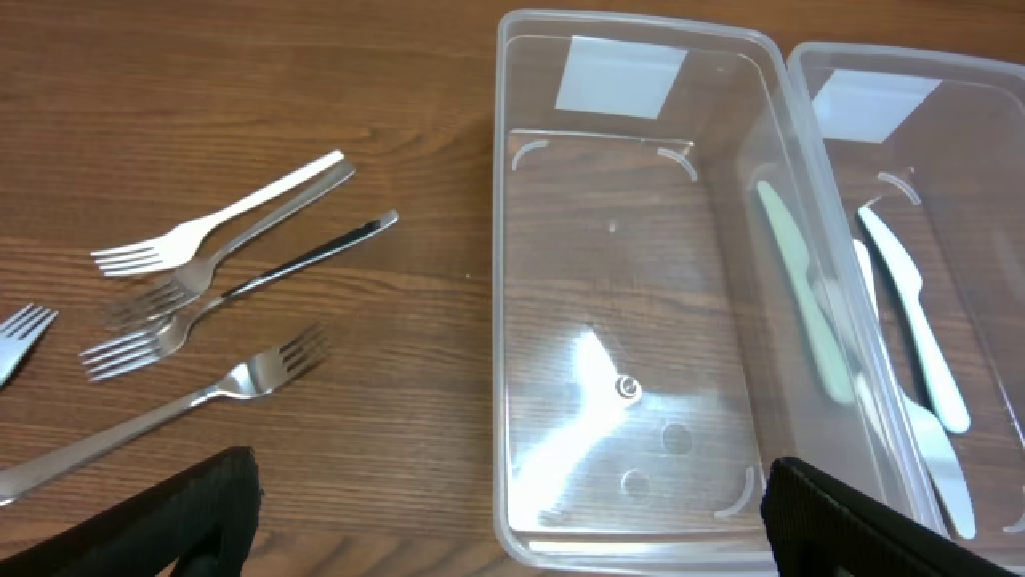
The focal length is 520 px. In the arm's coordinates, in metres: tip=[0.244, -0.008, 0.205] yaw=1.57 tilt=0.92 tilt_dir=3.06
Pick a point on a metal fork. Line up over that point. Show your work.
Metal fork: at (273, 369)
Spot straight below the gripper: (467, 521)
Error right in the image ≈ -0.119 m
Error up in the image ≈ 0.081 m
Image right, in the arm's axes = (cos(yaw), sin(yaw)) = (cos(1.57), sin(1.57)) = (0.001, 1.000)
Image up, in the arm's axes = (-sin(yaw), cos(yaw)) = (-1.000, 0.001)
Move = error right × image right + error up × image up = -0.119 × (0.001, 1.000) + 0.081 × (-1.000, 0.001) = (-0.081, -0.119) m
New position = tip + move = (0.244, -0.008) + (-0.081, -0.119) = (0.163, -0.127) m
Length of the move = √((-0.081)² + (-0.119)²) = 0.144 m
Lined up before the move (within 0.02 m)? 0.144 ≥ 0.02, so no
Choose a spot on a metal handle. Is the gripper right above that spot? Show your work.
Metal handle: at (34, 473)
Spot straight below the gripper: (467, 521)
Error right in the image ≈ -0.230 m
Error up in the image ≈ 0.019 m
Image right, in the arm's axes = (cos(yaw), sin(yaw)) = (cos(1.57), sin(1.57)) = (0.001, 1.000)
Image up, in the arm's axes = (-sin(yaw), cos(yaw)) = (-1.000, 0.001)
Move = error right × image right + error up × image up = -0.230 × (0.001, 1.000) + 0.019 × (-1.000, 0.001) = (-0.019, -0.230) m
New position = tip + move = (0.244, -0.008) + (-0.019, -0.230) = (0.225, -0.238) m
Length of the move = √((-0.019)² + (-0.230)²) = 0.231 m
Lined up (within 0.02 m)? 0.231 ≥ 0.02, so no
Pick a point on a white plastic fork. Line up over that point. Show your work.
White plastic fork: at (162, 254)
Spot straight below the gripper: (467, 521)
Error right in the image ≈ -0.203 m
Error up in the image ≈ 0.153 m
Image right, in the arm's axes = (cos(yaw), sin(yaw)) = (cos(1.57), sin(1.57)) = (0.001, 1.000)
Image up, in the arm's axes = (-sin(yaw), cos(yaw)) = (-1.000, 0.001)
Move = error right × image right + error up × image up = -0.203 × (0.001, 1.000) + 0.153 × (-1.000, 0.001) = (-0.153, -0.203) m
New position = tip + move = (0.244, -0.008) + (-0.153, -0.203) = (0.091, -0.211) m
Length of the move = √((-0.153)² + (-0.203)²) = 0.254 m
Lined up before the move (within 0.02 m)? 0.254 ≥ 0.02, so no
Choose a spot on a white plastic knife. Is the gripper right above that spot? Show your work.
White plastic knife: at (945, 395)
Spot straight below the gripper: (467, 521)
Error right in the image ≈ 0.311 m
Error up in the image ≈ 0.079 m
Image right, in the arm's axes = (cos(yaw), sin(yaw)) = (cos(1.57), sin(1.57)) = (0.001, 1.000)
Image up, in the arm's axes = (-sin(yaw), cos(yaw)) = (-1.000, 0.001)
Move = error right × image right + error up × image up = 0.311 × (0.001, 1.000) + 0.079 × (-1.000, 0.001) = (-0.079, 0.311) m
New position = tip + move = (0.244, -0.008) + (-0.079, 0.311) = (0.165, 0.303) m
Length of the move = √((-0.079)² + 0.311²) = 0.321 m
Lined up (within 0.02 m)? 0.321 ≥ 0.02, so no
